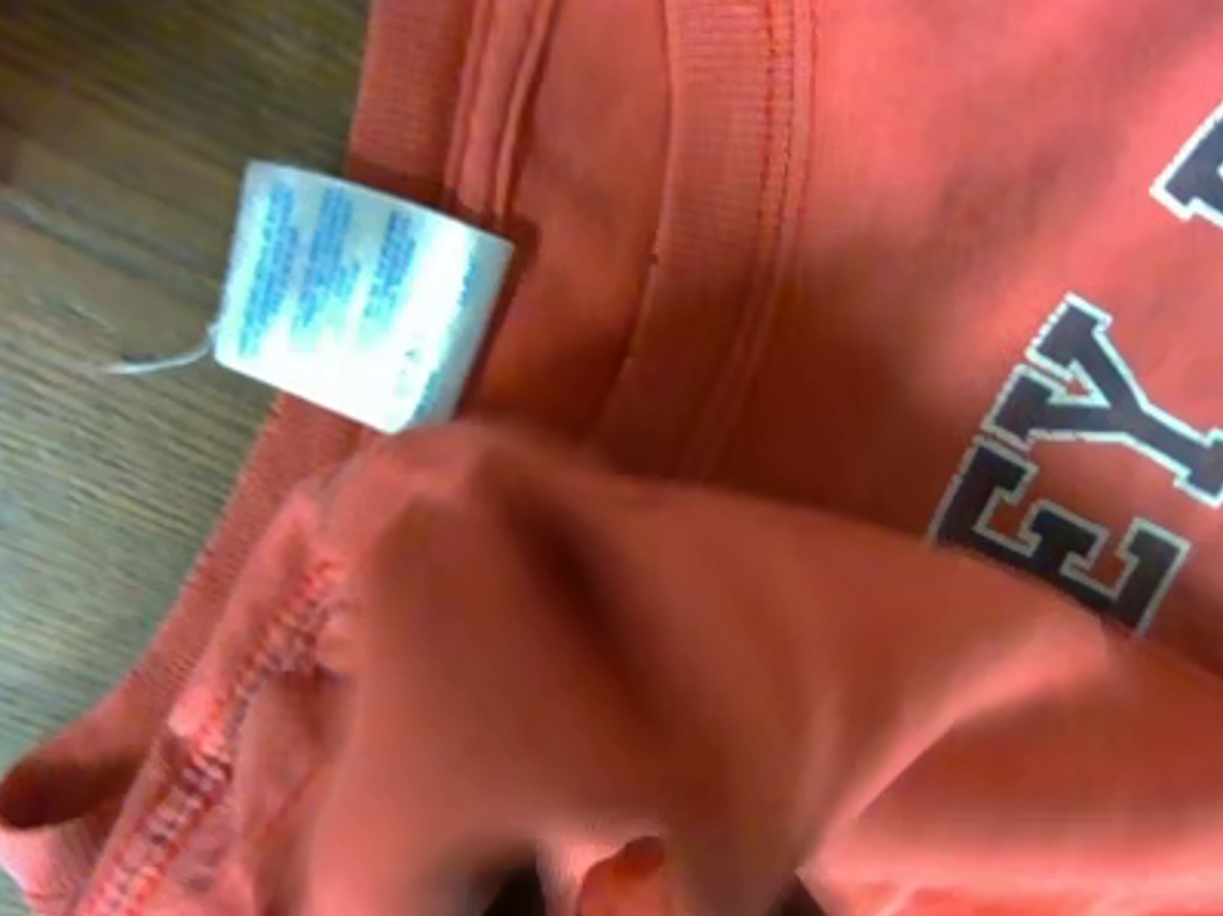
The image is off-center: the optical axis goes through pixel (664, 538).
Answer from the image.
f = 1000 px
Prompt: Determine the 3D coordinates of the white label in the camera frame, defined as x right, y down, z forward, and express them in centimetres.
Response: (-4.3, -3.6, 14.3)

